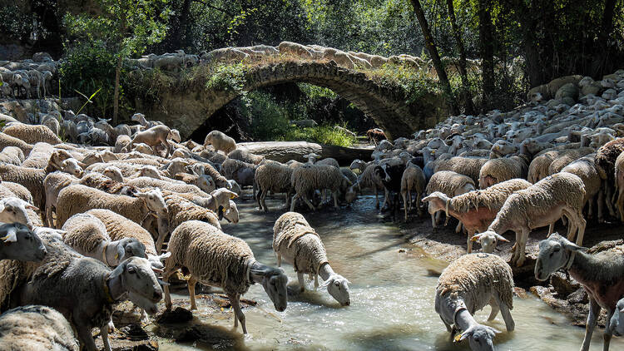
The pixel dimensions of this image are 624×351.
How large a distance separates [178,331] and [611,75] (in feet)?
54.3

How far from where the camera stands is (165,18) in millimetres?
16500

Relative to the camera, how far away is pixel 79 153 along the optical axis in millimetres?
11180

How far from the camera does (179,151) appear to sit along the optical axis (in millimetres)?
13594

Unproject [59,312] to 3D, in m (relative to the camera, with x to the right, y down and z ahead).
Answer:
(-1.95, 1.06, 4.27)

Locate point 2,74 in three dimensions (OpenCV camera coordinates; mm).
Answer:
(-8874, -2902, 15875)

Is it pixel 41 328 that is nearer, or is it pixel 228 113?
pixel 41 328

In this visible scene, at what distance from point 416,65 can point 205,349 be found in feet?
73.3

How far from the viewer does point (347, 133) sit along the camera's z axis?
30578 mm

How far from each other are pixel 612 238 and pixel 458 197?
2.16 m

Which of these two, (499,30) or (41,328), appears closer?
(41,328)

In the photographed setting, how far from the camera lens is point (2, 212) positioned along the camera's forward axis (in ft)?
18.7

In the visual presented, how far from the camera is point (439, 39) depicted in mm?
22266

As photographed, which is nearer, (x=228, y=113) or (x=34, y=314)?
(x=34, y=314)

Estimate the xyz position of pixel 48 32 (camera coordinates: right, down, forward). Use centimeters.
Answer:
(-1282, -699, 2692)

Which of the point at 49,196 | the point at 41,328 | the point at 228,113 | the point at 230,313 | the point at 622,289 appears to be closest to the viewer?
the point at 41,328

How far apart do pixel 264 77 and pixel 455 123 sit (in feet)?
25.2

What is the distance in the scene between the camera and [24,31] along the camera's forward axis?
26016mm

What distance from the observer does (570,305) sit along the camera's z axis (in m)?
6.67

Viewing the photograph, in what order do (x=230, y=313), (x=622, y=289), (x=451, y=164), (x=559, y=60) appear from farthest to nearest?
(x=559, y=60) → (x=451, y=164) → (x=230, y=313) → (x=622, y=289)

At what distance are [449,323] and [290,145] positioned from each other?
1468 cm

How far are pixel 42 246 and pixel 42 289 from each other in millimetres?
378

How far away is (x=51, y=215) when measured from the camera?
8.57m
